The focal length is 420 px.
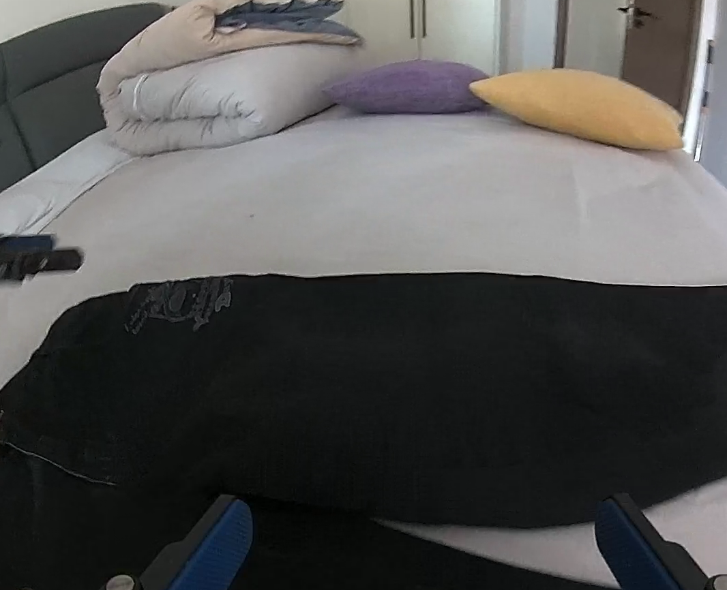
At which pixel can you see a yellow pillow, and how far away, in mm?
[586,107], 725 mm

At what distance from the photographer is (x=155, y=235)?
1.934ft

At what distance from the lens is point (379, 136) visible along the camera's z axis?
0.84m

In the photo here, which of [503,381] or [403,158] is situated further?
[403,158]

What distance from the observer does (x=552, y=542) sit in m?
0.16

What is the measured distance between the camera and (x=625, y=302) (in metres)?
0.30

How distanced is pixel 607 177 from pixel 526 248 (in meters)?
0.31

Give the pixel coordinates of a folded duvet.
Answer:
[197, 87]

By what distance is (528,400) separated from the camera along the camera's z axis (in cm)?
22.9

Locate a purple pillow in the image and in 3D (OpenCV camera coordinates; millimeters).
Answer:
(408, 87), at (93, -522, 959)

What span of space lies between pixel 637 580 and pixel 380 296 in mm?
284

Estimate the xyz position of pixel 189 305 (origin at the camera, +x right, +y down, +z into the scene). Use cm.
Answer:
(-14.9, 0.4, 34.2)

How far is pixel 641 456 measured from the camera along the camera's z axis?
18.3cm

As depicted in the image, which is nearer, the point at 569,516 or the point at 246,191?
the point at 569,516

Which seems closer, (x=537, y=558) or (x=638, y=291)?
(x=537, y=558)

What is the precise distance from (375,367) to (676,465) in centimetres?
19.5

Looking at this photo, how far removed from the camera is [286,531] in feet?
0.61

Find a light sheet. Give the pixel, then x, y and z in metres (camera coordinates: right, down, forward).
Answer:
(422, 210), at (0.071, -0.107, 0.519)

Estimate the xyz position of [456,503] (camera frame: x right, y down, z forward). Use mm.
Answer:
(44, 102, 185)

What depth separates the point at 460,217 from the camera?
493 mm

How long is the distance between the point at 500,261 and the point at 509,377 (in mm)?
185
